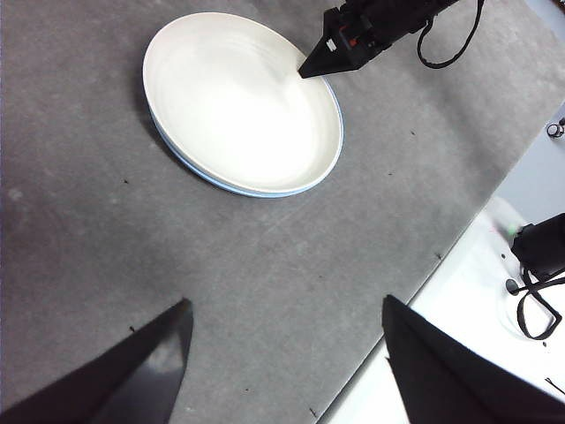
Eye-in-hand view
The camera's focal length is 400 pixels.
How distant is the white plate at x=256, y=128 from the gripper fingertips? Round it. Spell it out.
thirty-one centimetres

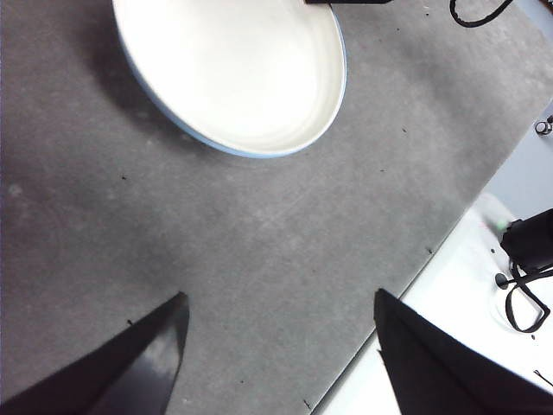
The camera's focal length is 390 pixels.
How distant is the white plate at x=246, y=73 from the gripper fingertips? Round it. Spell it out.
thirty centimetres

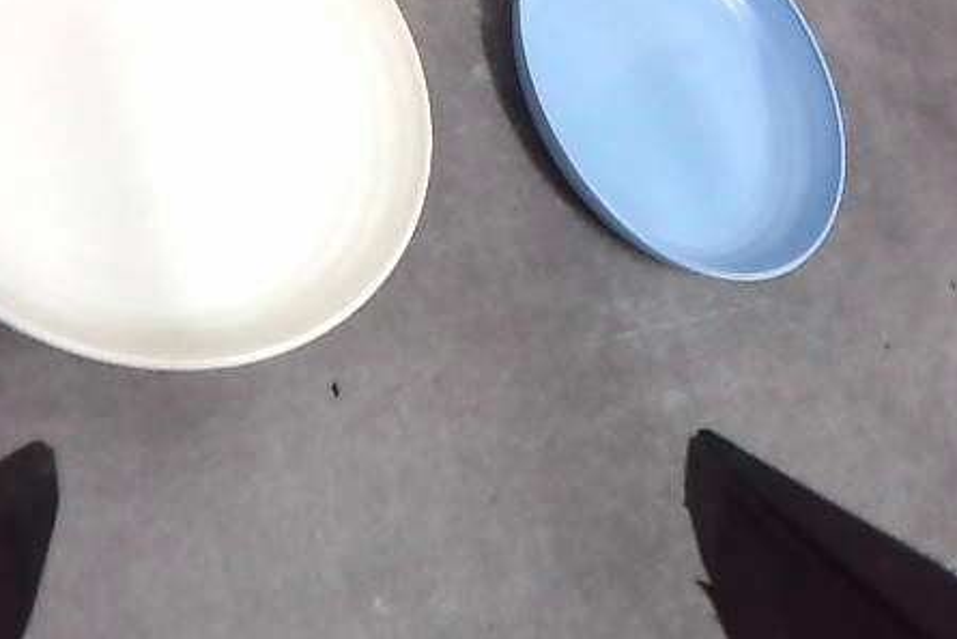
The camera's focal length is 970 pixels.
How distant is the blue plate at x=676, y=82 from the gripper fingertips? Round it. Spell it out.
forty centimetres

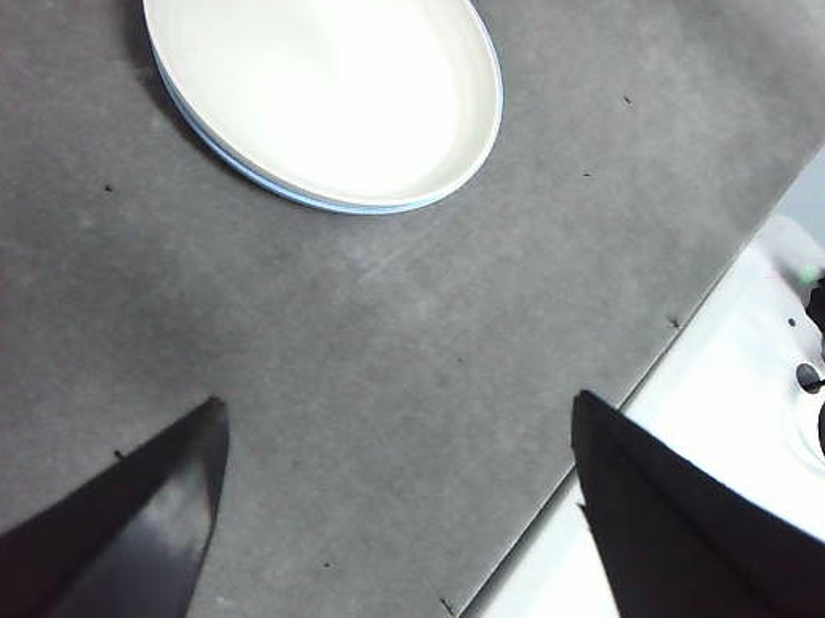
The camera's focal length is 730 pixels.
How distant is the white plate at x=321, y=48 from the gripper fingertips? Round it. Spell it out.
thirty-three centimetres

